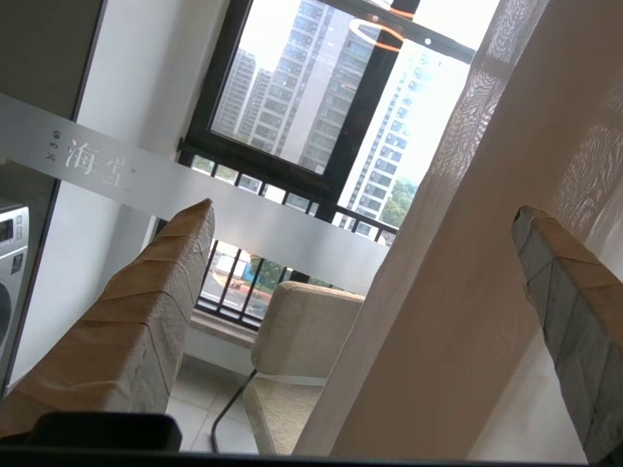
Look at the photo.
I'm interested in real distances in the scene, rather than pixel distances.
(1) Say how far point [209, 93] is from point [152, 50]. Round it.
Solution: approx. 0.4 m
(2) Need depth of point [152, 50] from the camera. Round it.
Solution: approx. 1.6 m
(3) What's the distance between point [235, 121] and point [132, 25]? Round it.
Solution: approx. 0.6 m
